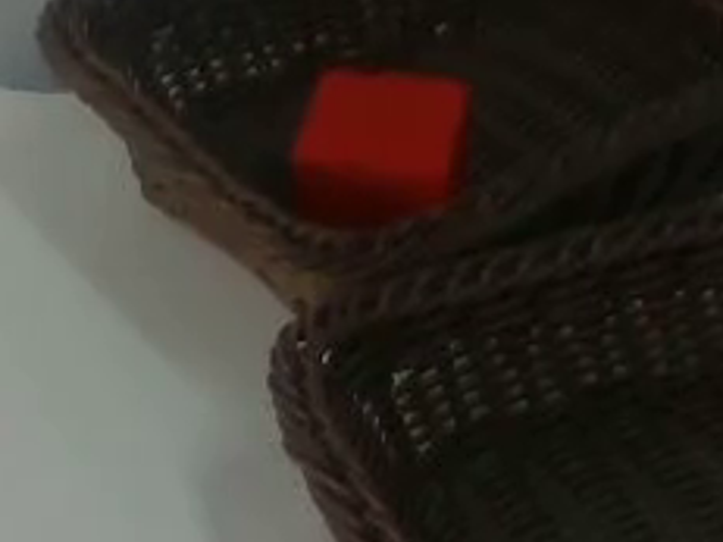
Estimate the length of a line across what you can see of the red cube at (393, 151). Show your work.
Physical span ≈ 5.3 cm
Endpoints: (296, 145), (465, 156)
Apparent span = √((465 - 296)² + (156 - 145)²) = 169 px
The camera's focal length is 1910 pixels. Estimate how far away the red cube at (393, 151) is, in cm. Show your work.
Depth = focal length · physical span / apparent span = 1910 · 5.3 / 169 = 59.9 cm
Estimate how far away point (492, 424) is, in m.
0.574
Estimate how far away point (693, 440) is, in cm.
57.7
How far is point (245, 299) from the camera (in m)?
0.655
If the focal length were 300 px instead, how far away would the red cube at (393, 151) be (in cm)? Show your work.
Depth = focal length · physical span / apparent span = 300 · 5.3 / 169 = 9.4 cm
